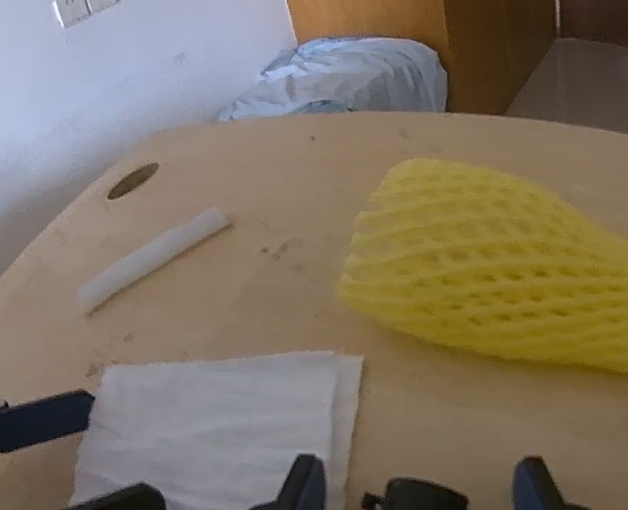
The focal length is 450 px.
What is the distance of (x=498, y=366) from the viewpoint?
13.7 centimetres

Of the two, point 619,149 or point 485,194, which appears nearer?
point 485,194

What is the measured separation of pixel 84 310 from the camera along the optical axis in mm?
248

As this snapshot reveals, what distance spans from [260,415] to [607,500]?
11.3 centimetres

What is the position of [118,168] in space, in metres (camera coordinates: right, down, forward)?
(-0.216, -0.101, 0.456)

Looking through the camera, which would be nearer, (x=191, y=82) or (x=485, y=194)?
(x=485, y=194)

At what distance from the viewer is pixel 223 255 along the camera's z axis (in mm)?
242

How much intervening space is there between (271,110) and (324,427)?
47.16 inches

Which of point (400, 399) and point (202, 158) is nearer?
point (400, 399)

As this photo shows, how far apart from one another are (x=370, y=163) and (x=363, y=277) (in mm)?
141

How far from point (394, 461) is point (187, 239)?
0.182m

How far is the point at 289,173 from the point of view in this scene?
11.63 inches

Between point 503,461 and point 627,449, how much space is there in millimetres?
39

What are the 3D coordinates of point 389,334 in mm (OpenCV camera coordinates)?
(28, 29, 163)

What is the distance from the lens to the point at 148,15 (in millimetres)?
1080

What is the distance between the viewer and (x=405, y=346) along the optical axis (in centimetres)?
15.6

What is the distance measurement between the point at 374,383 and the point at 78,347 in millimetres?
174

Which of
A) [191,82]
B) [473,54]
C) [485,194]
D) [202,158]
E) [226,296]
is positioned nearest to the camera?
[485,194]

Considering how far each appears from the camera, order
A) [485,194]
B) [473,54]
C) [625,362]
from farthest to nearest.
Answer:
[473,54], [485,194], [625,362]

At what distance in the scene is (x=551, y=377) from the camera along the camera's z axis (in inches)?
4.98

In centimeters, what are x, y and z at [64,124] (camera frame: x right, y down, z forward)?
(-63.3, -35.1, 97.3)

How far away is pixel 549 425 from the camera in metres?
0.114

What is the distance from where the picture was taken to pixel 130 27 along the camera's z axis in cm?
105.1
